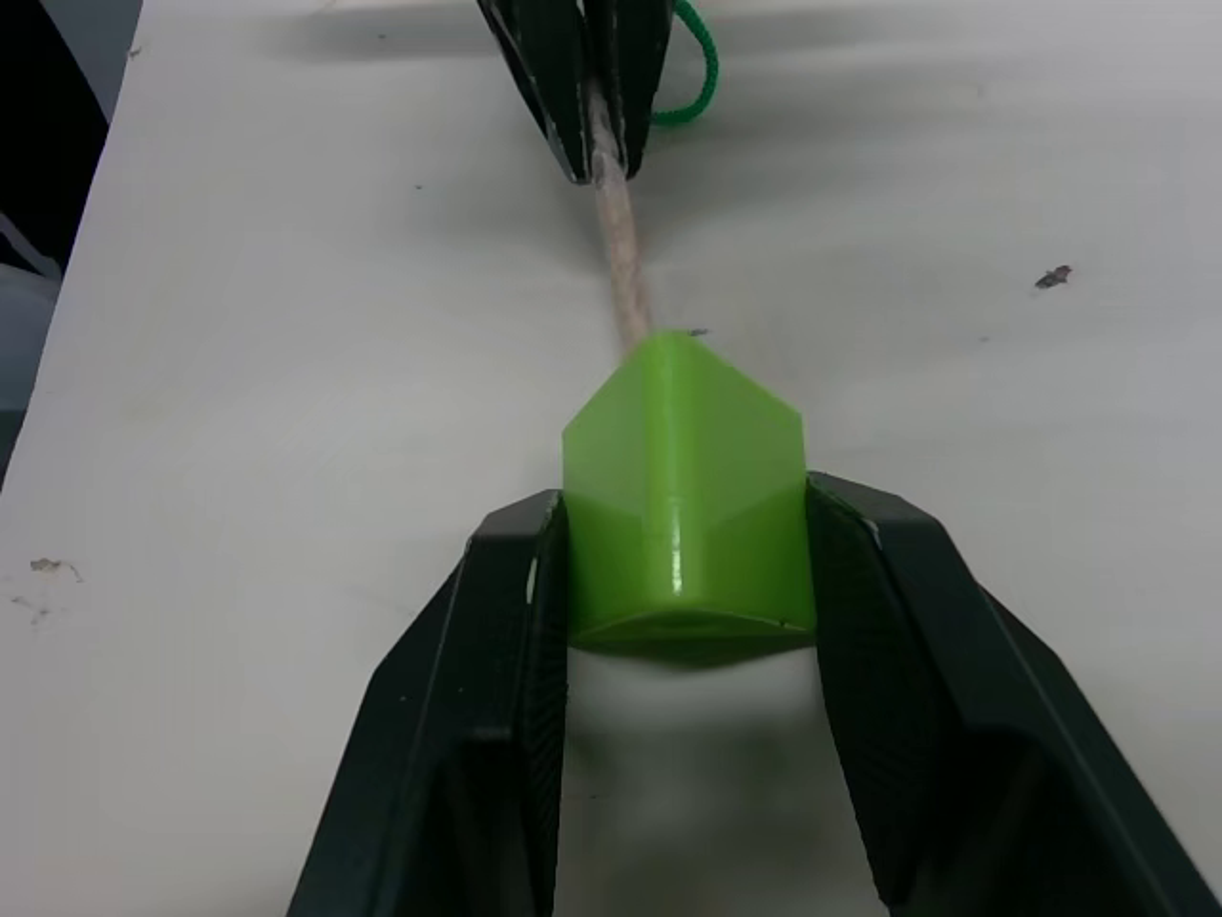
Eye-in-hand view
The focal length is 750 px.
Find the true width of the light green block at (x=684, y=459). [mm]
I'd say 29 millimetres.
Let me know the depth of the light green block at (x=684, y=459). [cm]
The light green block at (x=684, y=459) sits about 7.7 centimetres away.
